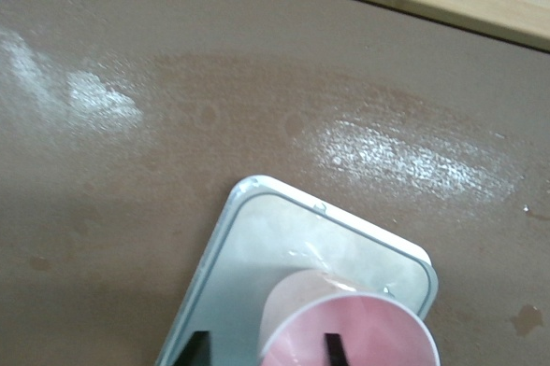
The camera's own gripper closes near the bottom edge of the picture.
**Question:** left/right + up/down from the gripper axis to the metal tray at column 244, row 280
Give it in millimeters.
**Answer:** 16 millimetres to the left; 27 millimetres up

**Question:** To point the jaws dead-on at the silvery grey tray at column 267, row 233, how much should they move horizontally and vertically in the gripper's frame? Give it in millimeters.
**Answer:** 2 millimetres to the left; 54 millimetres up

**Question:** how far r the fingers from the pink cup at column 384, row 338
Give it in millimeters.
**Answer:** Approximately 67 millimetres

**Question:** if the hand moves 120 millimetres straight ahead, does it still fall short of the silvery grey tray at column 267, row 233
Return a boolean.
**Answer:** False

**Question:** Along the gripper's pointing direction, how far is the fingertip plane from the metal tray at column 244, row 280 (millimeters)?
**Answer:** Approximately 53 millimetres

